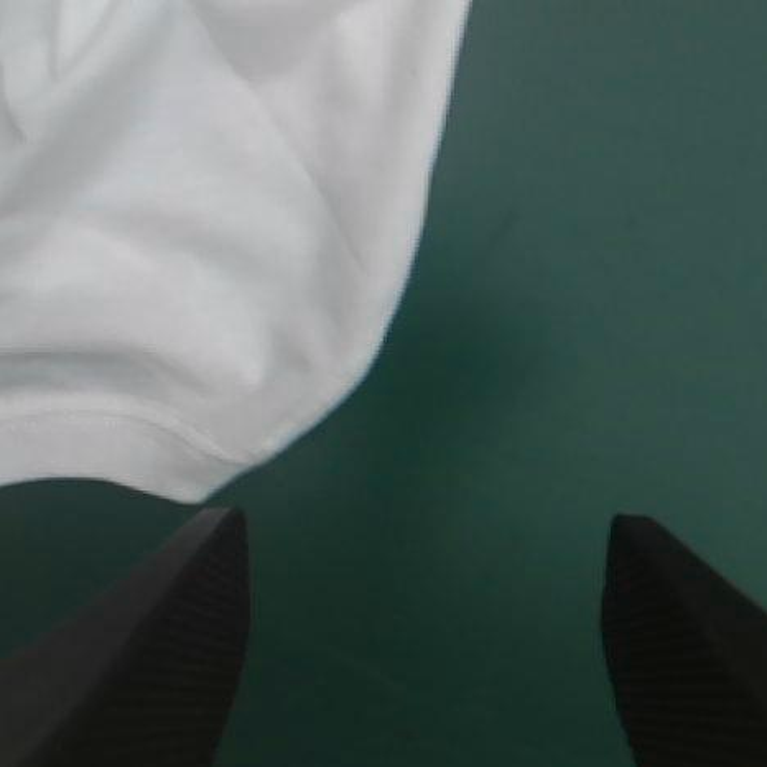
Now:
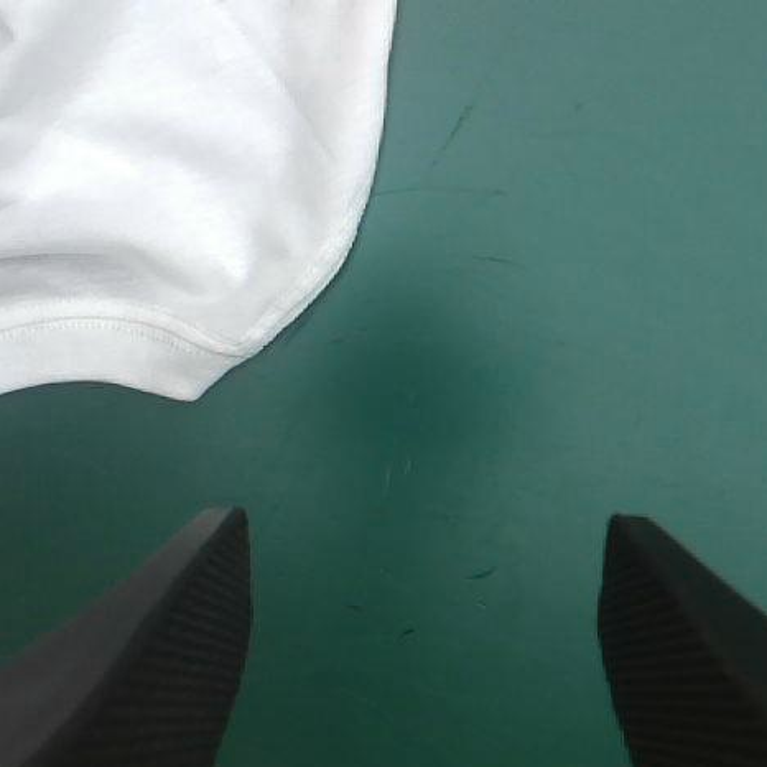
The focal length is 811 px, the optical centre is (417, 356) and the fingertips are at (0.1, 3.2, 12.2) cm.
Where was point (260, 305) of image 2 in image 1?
[276, 415]
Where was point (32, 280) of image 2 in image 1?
[34, 373]
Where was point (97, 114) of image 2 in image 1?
[111, 204]
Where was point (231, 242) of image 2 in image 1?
[248, 345]
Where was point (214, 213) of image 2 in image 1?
[232, 314]
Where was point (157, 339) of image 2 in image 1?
[163, 442]
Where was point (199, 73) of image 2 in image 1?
[225, 166]
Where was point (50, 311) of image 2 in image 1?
[51, 406]
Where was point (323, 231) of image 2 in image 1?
[347, 341]
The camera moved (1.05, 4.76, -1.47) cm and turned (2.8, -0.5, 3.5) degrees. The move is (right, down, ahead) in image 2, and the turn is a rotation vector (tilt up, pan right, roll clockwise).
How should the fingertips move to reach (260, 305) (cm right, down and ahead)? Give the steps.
Same point in image 1: (276, 415)
Lens distortion: small
Corrected for the turn = (276, 415) rotated by (-2.8, 0.5, -3.5) degrees = (288, 463)
Disparity in y = 463 − 305 = 158 px
Pixels from centre = 463 − 356 = 107 px
Depth = (focal length × move down − pixels from centre × move ahead) / disparity = (811 × 4.76 − 107 × (-1.47)) / 158 = (3860.36 − (-157.29)) / 158 = 4017.65 / 158 = 25.4 cm
Right of the camera = (x − centre x) × depth / focal length = (260 − 417) × 25.4 / 811 = -4.9 cm
Down from the camera = (y − centre y) × depth / focal length = (305 − 356) × 25.4 / 811 = -1.6 cm
Offset = (right, down, depth) − fingertips = (-4.9, -1.6, 25.4) − (0.1, 3.2, 12.2) = (-5.0, -4.8, 13.2) cm
Is that point where the fingertips would close? no
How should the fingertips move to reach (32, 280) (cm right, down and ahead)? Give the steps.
Same point in image 1: (34, 373)
Lens distortion: small
Corrected for the turn = (34, 373) rotated by (-2.8, 0.5, -3.5) degrees = (44, 436)
Disparity in y = 436 − 280 = 156 px
Pixels from centre = 436 − 356 = 80 px
Depth = (focal length × move down − pixels from centre × move ahead) / disparity = (811 × 4.76 − 80 × (-1.47)) / 156 = (3860.36 − (-117.6)) / 156 = 3977.96 / 156 = 25.5 cm
Right of the camera = (x − centre x) × depth / focal length = (32 − 417) × 25.5 / 811 = -12.1 cm
Down from the camera = (y − centre y) × depth / focal length = (280 − 356) × 25.5 / 811 = -2.4 cm
Offset = (right, down, depth) − fingertips = (-12.1, -2.4, 25.5) − (0.1, 3.2, 12.2) = (-12.2, -5.6, 13.3) cm
Is that point where the fingertips would close? no
